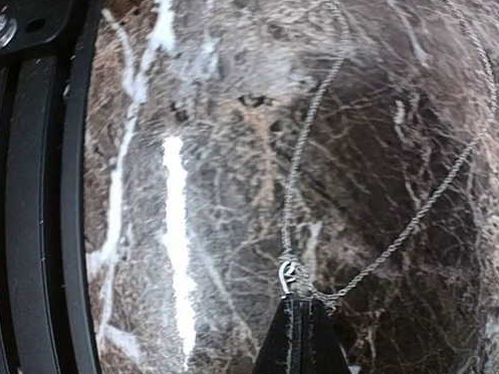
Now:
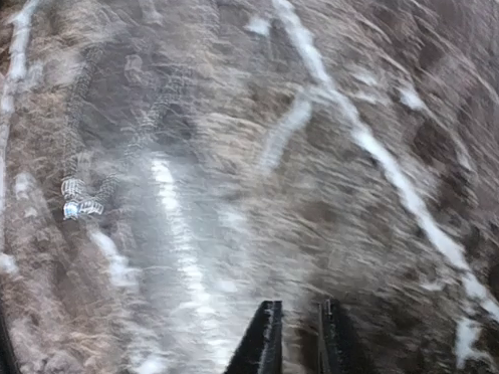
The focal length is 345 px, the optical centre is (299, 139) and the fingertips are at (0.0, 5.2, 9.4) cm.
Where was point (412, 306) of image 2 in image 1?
out of view
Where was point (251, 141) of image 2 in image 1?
out of view
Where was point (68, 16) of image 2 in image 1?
out of view
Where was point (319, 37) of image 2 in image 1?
out of view
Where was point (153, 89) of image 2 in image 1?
[426, 162]
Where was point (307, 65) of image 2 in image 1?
out of view
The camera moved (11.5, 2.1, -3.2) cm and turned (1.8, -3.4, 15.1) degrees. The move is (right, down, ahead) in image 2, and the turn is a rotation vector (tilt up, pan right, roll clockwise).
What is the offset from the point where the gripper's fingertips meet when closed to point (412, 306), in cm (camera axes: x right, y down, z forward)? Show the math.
In image 1: out of view, so can't triangulate
Depth by eye ≈ 10.9 cm
Right of the camera ≈ 4.0 cm
Down from the camera ≈ 5.9 cm
From the fingertips = (right, down, depth) - fingertips = (4.0, 5.9, 10.9) - (0.0, 5.2, 9.4) = (4.0, 0.7, 1.5) cm
If I closed now, would that point be between the fingertips? maybe
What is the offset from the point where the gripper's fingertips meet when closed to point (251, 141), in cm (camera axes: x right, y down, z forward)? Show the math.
In image 1: out of view, so can't triangulate
Depth by eye ≈ 13.1 cm
Right of the camera = (x - centre x) * depth / focal length = (251 - 299) * 13.1 / 345 = -1.8 cm
Down from the camera = (y - centre y) * depth / focal length = (141 - 139) * 13.1 / 345 = 0.1 cm
From the fingertips = (right, down, depth) - fingertips = (-1.8, 0.1, 13.1) - (0.0, 5.2, 9.4) = (-1.8, -5.1, 3.7) cm
If I closed now, would that point be between the fingertips? no
